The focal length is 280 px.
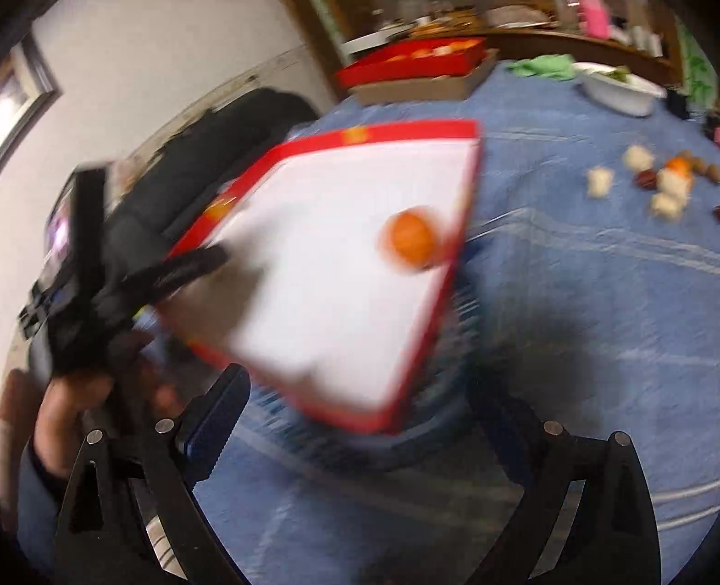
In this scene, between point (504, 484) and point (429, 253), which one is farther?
point (429, 253)

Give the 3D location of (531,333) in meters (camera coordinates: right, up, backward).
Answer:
(0.081, -0.019, -0.115)

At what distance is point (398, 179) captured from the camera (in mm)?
222

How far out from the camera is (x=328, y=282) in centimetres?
17.7

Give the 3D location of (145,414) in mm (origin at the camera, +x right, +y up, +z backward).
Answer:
(-135, -76, -126)

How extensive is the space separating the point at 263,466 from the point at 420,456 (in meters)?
0.081

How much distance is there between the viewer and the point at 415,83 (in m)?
0.337

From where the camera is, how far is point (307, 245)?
207 mm

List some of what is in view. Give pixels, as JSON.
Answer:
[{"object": "tray", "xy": [452, 250]}]

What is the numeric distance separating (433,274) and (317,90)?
164.1cm

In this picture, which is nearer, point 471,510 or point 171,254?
point 471,510

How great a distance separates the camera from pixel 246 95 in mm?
977

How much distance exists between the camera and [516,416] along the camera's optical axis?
0.071 meters

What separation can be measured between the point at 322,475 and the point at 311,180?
0.868 ft

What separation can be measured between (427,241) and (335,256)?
0.238 ft

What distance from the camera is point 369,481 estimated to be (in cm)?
10.2

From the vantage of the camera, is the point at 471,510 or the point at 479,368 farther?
the point at 479,368

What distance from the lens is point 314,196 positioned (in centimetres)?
25.2
